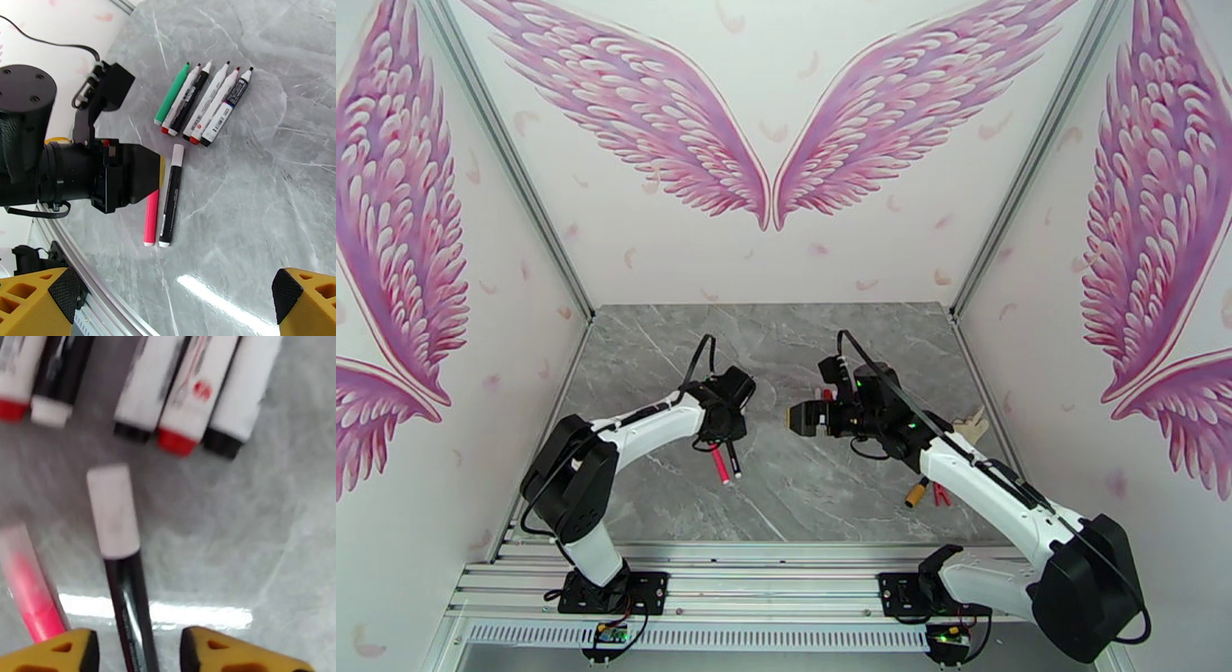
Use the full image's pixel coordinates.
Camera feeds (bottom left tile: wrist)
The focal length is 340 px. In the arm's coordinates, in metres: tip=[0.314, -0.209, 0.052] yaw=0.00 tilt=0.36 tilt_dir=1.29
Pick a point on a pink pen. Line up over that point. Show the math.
Pink pen: pixel (32, 583)
Going straight down, the gripper lands at: (139, 590)
Offset right in the image ≈ -0.041 m
Offset up in the image ≈ 0.002 m
Image right, in the arm's axes = (cos(yaw), sin(yaw)) = (cos(0.00), sin(0.00)) = (1.000, 0.000)
Image up, in the arm's axes = (-sin(yaw), cos(yaw)) = (0.000, 1.000)
Move = offset right * image right + offset up * image up = -0.041 * (1.000, 0.000) + 0.002 * (0.000, 1.000) = (-0.041, 0.002) m
New position = tip + move = (0.314, -0.209) + (-0.041, 0.002) = (0.273, -0.207) m
Distance to move = sqrt((-0.041)^2 + 0.002^2) = 0.041 m
Lined up before moving (within 0.02 m)? 0.041 >= 0.02, so no
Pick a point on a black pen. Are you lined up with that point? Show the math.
Black pen: pixel (130, 599)
Going straight down, the gripper lands at: (139, 590)
Offset right in the image ≈ -0.003 m
Offset up in the image ≈ -0.003 m
Image right, in the arm's axes = (cos(yaw), sin(yaw)) = (cos(0.00), sin(0.00)) = (1.000, 0.000)
Image up, in the arm's axes = (-sin(yaw), cos(yaw)) = (0.000, 1.000)
Move = offset right * image right + offset up * image up = -0.003 * (1.000, 0.000) + (-0.003) * (0.000, 1.000) = (-0.003, -0.003) m
New position = tip + move = (0.314, -0.209) + (-0.003, -0.003) = (0.311, -0.212) m
Distance to move = sqrt((-0.003)^2 + (-0.003)^2) = 0.004 m
Lined up (within 0.02 m)? 0.004 < 0.02, so yes
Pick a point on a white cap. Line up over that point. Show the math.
White cap: pixel (111, 510)
Going straight down, the gripper lands at: (139, 590)
Offset right in the image ≈ -0.009 m
Offset up in the image ≈ 0.031 m
Image right, in the arm's axes = (cos(yaw), sin(yaw)) = (cos(0.00), sin(0.00)) = (1.000, 0.000)
Image up, in the arm's axes = (-sin(yaw), cos(yaw)) = (0.000, 1.000)
Move = offset right * image right + offset up * image up = -0.009 * (1.000, 0.000) + 0.031 * (0.000, 1.000) = (-0.009, 0.031) m
New position = tip + move = (0.314, -0.209) + (-0.009, 0.031) = (0.305, -0.178) m
Distance to move = sqrt((-0.009)^2 + 0.031^2) = 0.032 m
Lined up before moving (within 0.02 m)? 0.032 >= 0.02, so no
